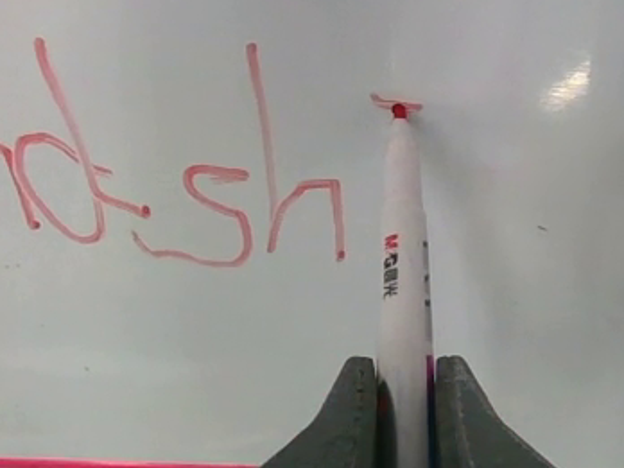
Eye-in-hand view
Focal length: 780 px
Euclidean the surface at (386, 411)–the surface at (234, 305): 130 millimeters.
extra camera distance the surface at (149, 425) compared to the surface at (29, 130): 61 millimeters.
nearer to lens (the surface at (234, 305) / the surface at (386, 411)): The surface at (386, 411).
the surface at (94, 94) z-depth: 200 millimeters.
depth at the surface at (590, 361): 241 millimeters.
